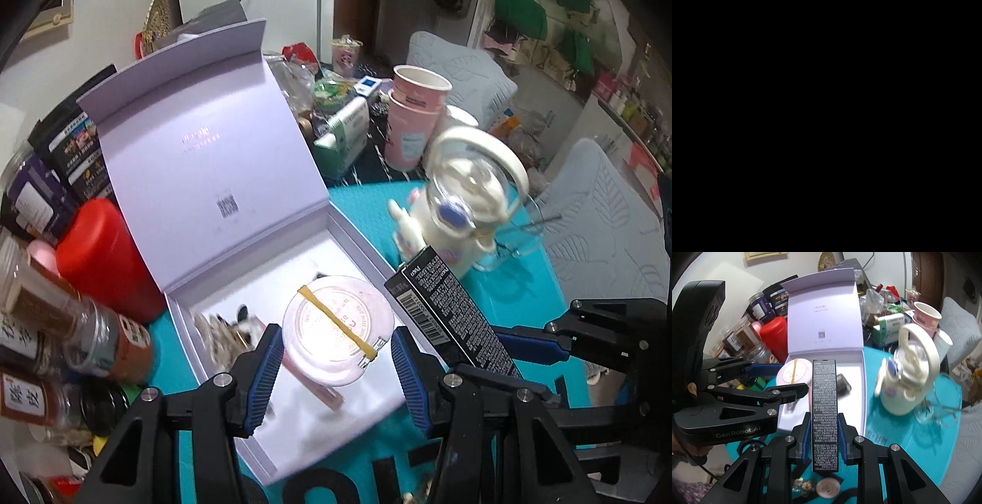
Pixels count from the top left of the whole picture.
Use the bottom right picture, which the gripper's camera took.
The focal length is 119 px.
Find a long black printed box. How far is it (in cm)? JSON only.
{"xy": [825, 407], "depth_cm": 11.1}
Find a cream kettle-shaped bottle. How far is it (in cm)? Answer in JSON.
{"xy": [910, 378], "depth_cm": 13.8}
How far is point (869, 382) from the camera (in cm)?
30.2
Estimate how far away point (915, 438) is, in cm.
19.7
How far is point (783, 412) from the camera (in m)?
0.311
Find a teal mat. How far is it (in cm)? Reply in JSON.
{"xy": [914, 446], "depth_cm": 18.8}
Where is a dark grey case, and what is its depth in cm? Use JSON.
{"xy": [843, 384], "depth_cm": 27.2}
